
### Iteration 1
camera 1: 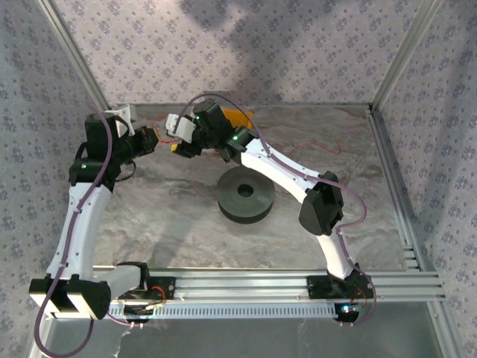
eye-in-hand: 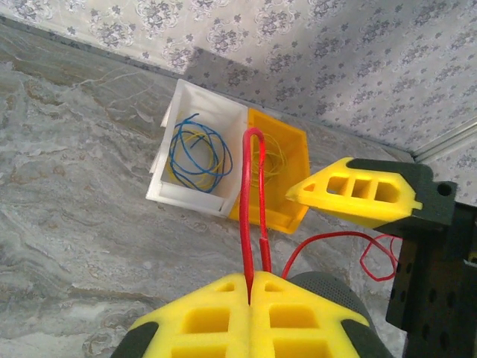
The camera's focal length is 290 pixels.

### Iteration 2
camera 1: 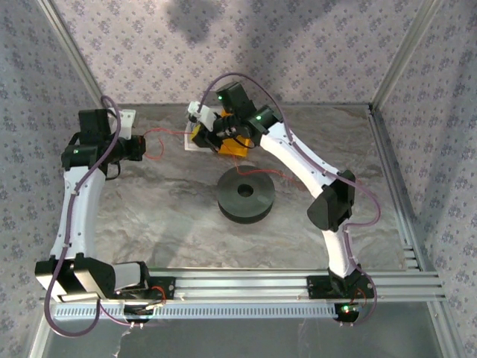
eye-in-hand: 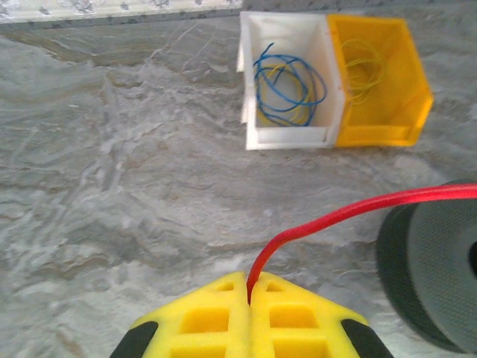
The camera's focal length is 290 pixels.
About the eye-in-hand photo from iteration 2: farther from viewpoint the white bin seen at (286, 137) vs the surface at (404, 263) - The white bin seen at (286, 137).
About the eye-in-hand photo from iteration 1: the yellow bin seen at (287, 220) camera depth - 471 mm.
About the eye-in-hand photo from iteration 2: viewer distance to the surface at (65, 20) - 451 mm.
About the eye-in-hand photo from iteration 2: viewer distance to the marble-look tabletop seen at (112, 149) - 389 mm.
